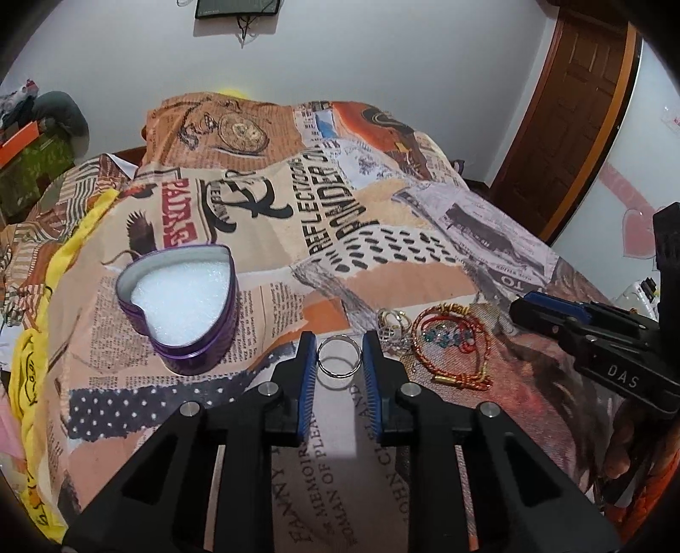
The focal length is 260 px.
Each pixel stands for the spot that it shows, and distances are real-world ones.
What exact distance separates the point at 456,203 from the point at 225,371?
0.378 meters

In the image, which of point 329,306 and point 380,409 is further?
point 329,306

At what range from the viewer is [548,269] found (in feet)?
0.963

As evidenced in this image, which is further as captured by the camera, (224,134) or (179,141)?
(224,134)

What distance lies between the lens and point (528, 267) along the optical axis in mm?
259

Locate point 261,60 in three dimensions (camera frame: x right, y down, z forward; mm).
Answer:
(-403, -1088, 947)

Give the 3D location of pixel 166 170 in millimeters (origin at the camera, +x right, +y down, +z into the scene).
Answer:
(-327, -195, 383)

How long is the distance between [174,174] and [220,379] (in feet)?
1.381

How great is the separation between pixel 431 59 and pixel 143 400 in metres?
1.839

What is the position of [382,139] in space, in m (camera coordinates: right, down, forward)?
(0.113, -0.367, 0.639)

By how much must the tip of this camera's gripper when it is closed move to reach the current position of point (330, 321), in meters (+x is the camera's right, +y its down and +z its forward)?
(-0.006, -0.006, 0.029)

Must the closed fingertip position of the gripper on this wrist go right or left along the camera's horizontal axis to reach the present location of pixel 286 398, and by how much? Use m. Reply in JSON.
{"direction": "left", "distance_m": 0.017}

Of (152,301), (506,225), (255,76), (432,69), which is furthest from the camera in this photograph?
(432,69)

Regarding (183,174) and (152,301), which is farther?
(183,174)

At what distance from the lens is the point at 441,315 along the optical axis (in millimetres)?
176

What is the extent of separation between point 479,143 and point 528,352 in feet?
7.034

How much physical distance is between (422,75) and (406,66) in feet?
0.430

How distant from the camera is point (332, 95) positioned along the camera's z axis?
1.220 meters

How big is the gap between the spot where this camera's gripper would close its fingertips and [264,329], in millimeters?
77

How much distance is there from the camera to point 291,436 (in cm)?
6.5

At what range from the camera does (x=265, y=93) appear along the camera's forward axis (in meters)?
1.104

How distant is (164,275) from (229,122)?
0.475m

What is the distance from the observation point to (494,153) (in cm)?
180.0

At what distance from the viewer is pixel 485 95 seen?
1.348 metres

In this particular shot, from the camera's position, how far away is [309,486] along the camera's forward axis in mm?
84

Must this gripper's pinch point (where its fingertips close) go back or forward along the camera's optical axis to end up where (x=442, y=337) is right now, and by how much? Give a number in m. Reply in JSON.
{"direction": "forward", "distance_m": 0.031}

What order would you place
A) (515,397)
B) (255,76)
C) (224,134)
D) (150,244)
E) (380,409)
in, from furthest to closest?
1. (255,76)
2. (224,134)
3. (150,244)
4. (515,397)
5. (380,409)
